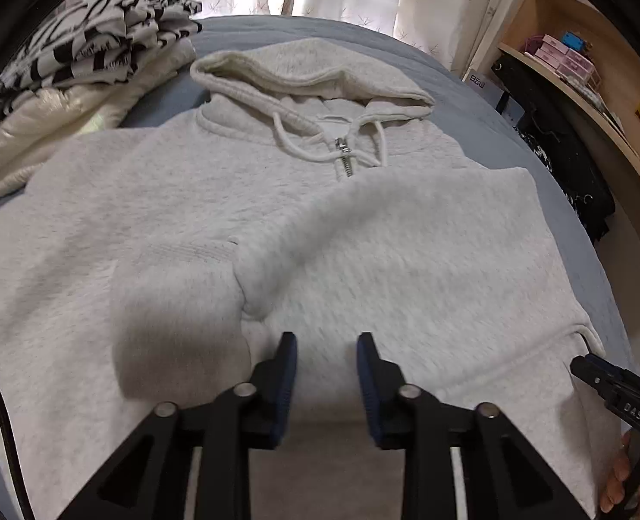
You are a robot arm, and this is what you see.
Kindly provide the distance between the light grey zip hoodie at [368, 250] and the ribbed cuff at [182, 323]. In millimetres, please.
Approx. 112 mm.
How far from the camera would you say the light grey zip hoodie at [368, 250] is (millimetres)?
Approx. 161 mm.
how far away is the ribbed cuff at [182, 323] from the camera in this shot
In millimetres, please.
Approx. 92 mm.
